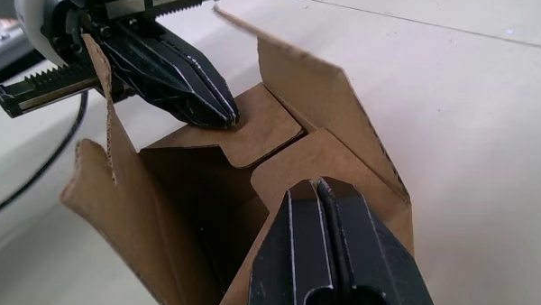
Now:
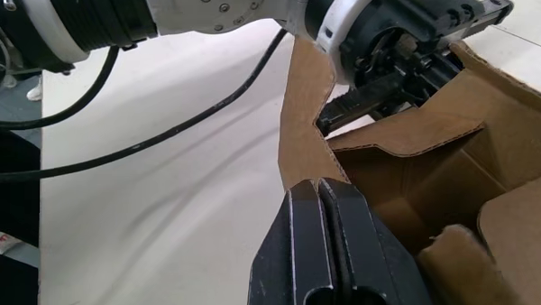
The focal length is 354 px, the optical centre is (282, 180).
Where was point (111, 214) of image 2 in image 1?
[36, 236]
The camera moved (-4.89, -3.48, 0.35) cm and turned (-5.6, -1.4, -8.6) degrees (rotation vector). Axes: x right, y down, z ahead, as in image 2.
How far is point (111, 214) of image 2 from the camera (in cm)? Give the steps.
Match in image 1: (36, 236)
Lens distortion: small
Without the rotation = (36, 236) rotated by (5.6, 1.4, 8.6) degrees = (47, 165)
Parallax in x = 47 - 111 = -64 px
Pixels from centre = 47 - 282 = -235 px
Depth = (focal length × move right - pixels from centre × move ahead) / parallax = (354 × (-4.89) - (-235) × 0.35) / (-64) = (-1731.06 - (-82.25)) / (-64) = -1648.81 / (-64) = 25.8 cm
